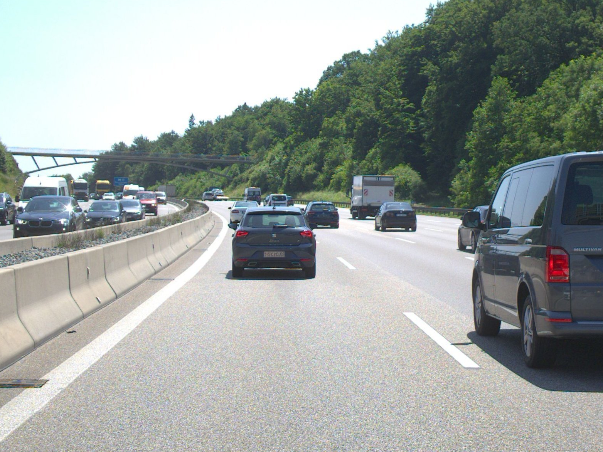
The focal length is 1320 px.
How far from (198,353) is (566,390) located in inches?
165

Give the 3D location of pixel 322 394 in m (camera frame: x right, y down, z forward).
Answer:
(0.17, 1.34, 10.62)

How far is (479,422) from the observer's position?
931 centimetres

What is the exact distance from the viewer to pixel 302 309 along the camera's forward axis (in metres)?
19.1

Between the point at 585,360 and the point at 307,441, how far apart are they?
2964 mm

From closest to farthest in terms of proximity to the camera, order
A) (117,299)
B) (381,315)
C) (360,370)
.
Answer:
(360,370) → (381,315) → (117,299)

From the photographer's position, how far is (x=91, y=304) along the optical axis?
56.2 feet

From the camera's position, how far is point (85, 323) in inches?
633

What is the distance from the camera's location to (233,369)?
40.1ft

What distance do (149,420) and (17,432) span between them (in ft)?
3.18

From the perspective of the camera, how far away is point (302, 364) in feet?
41.1

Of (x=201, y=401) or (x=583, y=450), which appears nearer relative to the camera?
(x=583, y=450)

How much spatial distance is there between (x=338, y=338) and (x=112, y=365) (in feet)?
11.0

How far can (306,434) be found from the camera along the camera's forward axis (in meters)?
8.84

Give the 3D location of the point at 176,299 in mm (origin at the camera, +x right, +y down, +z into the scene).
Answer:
(-1963, 1147, 20726)

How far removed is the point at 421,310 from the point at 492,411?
9076 millimetres

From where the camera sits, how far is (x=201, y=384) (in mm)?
11122

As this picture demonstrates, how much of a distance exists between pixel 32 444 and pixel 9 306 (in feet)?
13.7

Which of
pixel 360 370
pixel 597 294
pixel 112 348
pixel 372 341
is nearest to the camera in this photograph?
pixel 597 294

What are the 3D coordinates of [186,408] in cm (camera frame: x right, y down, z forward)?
(-85, 134, 981)

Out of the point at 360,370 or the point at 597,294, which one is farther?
the point at 360,370

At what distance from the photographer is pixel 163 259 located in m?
28.1

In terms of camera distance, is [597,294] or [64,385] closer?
[597,294]
